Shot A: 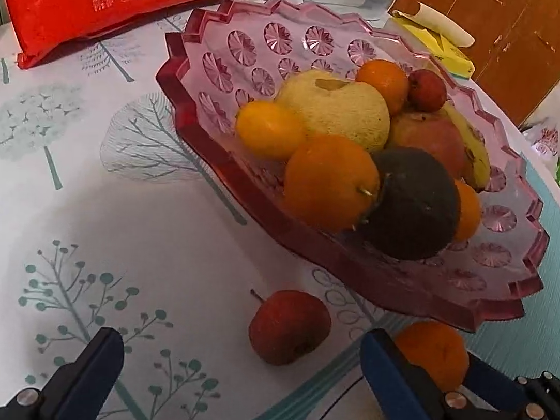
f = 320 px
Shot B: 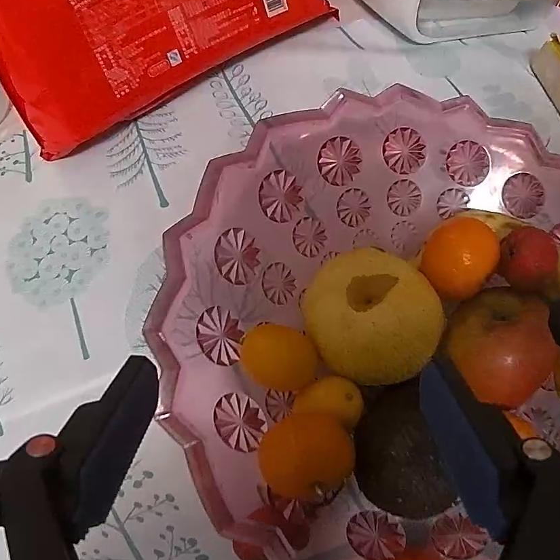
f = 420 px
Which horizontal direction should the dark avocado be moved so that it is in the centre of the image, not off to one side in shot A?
left
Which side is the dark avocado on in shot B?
right
